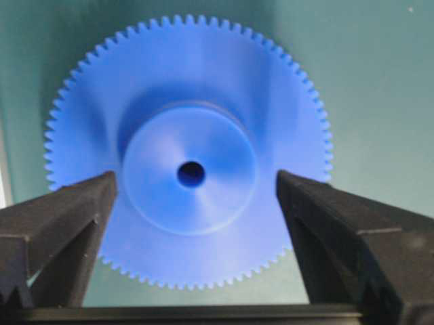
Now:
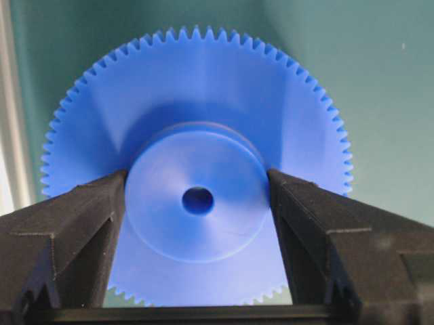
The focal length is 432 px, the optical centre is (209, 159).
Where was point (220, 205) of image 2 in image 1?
[212, 178]
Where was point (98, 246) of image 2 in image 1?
on the gripper
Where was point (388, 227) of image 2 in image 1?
on the gripper
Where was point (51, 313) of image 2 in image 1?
on the gripper
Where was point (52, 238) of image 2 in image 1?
on the gripper
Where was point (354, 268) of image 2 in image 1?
on the gripper
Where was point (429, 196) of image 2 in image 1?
out of view
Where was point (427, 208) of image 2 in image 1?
out of view
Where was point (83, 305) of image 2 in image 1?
on the gripper
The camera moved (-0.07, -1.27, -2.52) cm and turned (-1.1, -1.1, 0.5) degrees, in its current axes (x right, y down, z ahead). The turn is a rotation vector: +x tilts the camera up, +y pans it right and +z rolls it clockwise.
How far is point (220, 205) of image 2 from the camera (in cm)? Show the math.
In image 1: (212, 178)
Lens distortion: small
Corrected for the turn = (212, 178) rotated by (1.1, 1.1, -0.5) degrees = (220, 170)
Disparity in y = 170 - 205 = -35 px
Pixels from centre = 170 - 159 = 11 px
Depth = (focal length * move down - pixels from centre * move ahead) / disparity = (432 * (-1.27) - 11 * (-2.52)) / (-35) = (-548.64 - (-27.72)) / (-35) = -520.92 / (-35) = 14.9 cm
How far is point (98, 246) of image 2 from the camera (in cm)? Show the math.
In image 1: it moves with the camera, so can't triangulate
Estimated depth: about 13.7 cm
